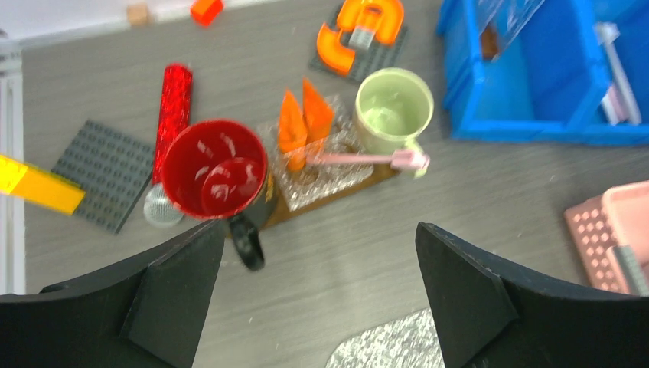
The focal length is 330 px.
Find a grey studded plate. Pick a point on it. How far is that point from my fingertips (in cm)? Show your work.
Where the fingertips would meet: pixel (317, 225), depth ~ 14.9 cm
Grey studded plate: pixel (104, 162), depth ~ 45.6 cm
Ahead = object depth - fingertip depth = 45.6 - 14.9 = 30.7 cm
Right of the fingertips ~ -30.3 cm
Down from the fingertips ~ -4.9 cm
Total distance = sqrt(ahead**2 + right**2 + down**2) = sqrt(30.7**2 + (-30.3)**2 + (-4.9)**2) = 43.4 cm
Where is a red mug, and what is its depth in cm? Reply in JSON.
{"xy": [217, 146], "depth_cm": 38.1}
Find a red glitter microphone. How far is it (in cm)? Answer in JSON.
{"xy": [177, 83], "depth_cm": 46.5}
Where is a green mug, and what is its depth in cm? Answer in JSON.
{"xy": [392, 109], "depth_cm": 44.5}
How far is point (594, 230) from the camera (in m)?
0.41
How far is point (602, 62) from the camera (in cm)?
39.9
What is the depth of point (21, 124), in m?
0.48
